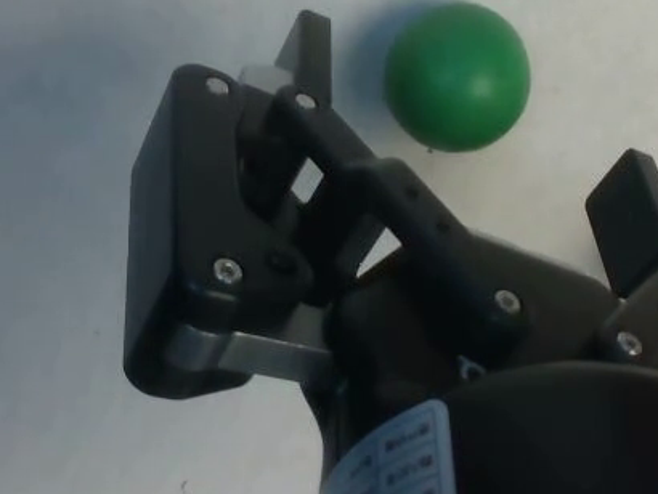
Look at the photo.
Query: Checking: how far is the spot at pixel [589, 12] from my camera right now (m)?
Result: About 0.305m.
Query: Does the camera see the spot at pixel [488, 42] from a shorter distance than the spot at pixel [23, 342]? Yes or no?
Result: Yes.
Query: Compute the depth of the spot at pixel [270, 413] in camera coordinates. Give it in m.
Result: About 0.403m.
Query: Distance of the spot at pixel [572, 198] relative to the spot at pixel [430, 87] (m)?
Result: About 0.100m.
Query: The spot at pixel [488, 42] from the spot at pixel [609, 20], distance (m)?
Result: About 0.060m.
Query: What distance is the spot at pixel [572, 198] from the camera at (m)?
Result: About 0.349m.
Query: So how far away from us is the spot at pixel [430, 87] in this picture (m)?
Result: About 0.274m.
